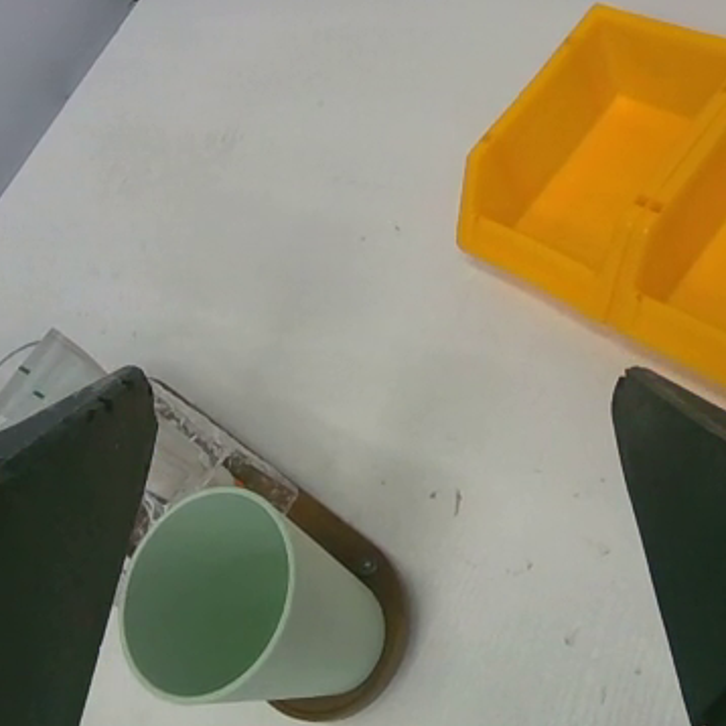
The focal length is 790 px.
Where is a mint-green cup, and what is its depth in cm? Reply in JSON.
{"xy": [242, 611], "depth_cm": 40.4}
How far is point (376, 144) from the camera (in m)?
0.650
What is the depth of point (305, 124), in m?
0.697
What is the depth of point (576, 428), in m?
0.464
